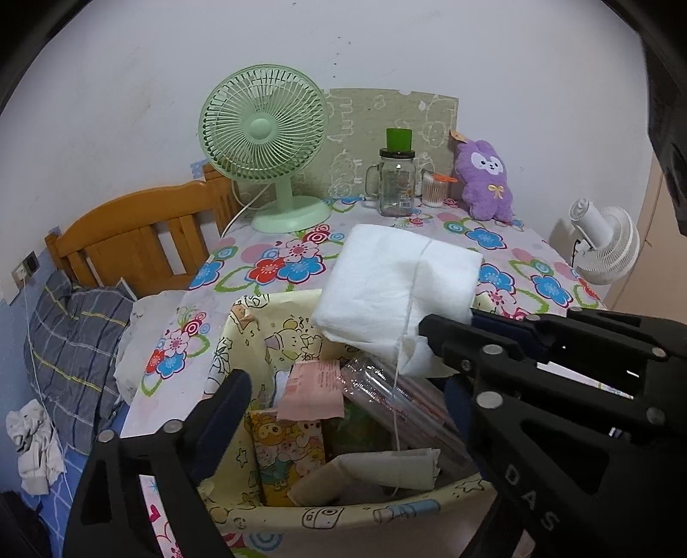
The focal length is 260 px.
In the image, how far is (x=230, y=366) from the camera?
15.6cm

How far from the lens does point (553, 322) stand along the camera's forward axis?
8.6 cm

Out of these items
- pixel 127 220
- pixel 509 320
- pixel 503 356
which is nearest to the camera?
pixel 503 356

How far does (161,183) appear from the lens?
1.799 feet

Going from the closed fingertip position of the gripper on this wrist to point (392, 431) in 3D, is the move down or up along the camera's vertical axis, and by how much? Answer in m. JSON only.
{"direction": "down", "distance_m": 0.045}

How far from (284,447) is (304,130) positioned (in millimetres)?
424

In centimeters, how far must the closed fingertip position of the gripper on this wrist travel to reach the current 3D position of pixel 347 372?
4.1

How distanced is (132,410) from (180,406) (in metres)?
0.074

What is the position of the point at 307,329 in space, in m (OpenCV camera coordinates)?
(-0.031, 0.023, 0.207)

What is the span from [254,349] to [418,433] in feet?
0.442

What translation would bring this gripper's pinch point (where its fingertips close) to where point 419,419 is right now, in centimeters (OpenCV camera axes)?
(4.5, 3.8, 1.5)

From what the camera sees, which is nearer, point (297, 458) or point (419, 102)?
point (297, 458)

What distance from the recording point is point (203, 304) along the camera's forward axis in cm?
34.5

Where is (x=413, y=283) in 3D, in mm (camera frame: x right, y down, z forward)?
(34, -8, 128)

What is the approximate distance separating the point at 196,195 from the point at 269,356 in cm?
56.7

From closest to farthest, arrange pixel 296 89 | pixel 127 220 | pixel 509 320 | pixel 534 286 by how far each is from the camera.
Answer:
pixel 509 320 → pixel 296 89 → pixel 534 286 → pixel 127 220

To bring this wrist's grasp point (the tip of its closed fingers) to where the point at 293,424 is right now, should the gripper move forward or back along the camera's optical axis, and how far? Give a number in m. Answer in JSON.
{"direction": "forward", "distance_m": 0.024}

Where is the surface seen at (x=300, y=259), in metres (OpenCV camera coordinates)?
(-0.074, -0.065, 0.419)

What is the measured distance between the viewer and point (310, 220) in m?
0.509

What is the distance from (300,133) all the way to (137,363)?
48.1 centimetres

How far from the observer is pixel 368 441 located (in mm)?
172

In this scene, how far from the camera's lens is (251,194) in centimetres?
61.9

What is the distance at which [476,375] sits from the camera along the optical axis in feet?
0.261

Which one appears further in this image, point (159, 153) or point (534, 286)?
point (159, 153)

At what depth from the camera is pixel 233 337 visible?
169mm

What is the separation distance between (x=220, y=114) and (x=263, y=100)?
73 mm

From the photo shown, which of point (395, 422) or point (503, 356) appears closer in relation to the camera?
point (503, 356)
